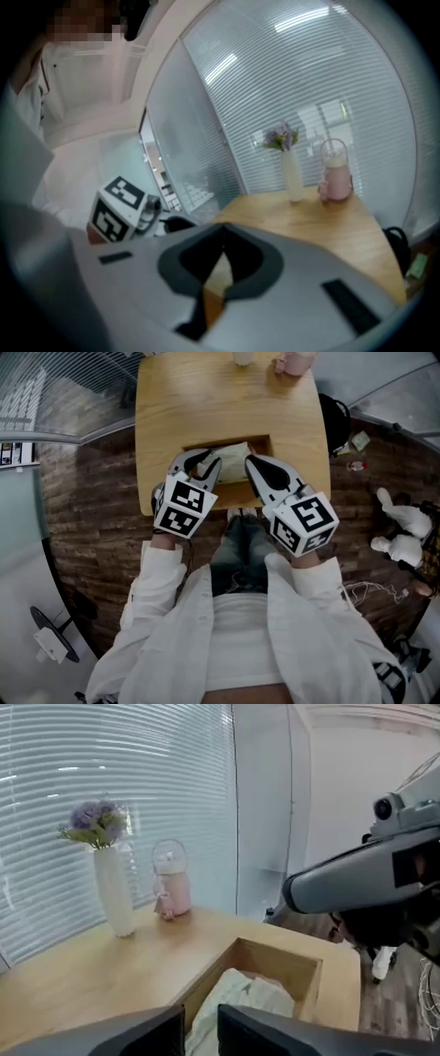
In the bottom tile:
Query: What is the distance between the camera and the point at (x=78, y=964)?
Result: ~26.7 cm
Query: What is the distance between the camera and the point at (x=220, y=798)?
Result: ~81.9 cm
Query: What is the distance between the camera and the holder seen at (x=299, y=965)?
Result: ~19.0 cm
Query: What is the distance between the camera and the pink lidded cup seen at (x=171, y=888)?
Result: ~44.6 cm
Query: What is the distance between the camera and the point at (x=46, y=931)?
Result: ~31.6 cm
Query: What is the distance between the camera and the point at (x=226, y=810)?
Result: ~85.8 cm
